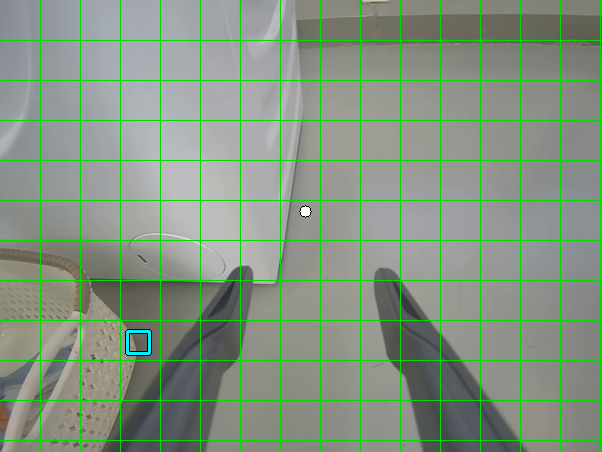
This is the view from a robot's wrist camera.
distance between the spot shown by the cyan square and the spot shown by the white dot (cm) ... 27.4
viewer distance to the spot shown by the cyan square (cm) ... 36.1
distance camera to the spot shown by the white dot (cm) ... 46.0
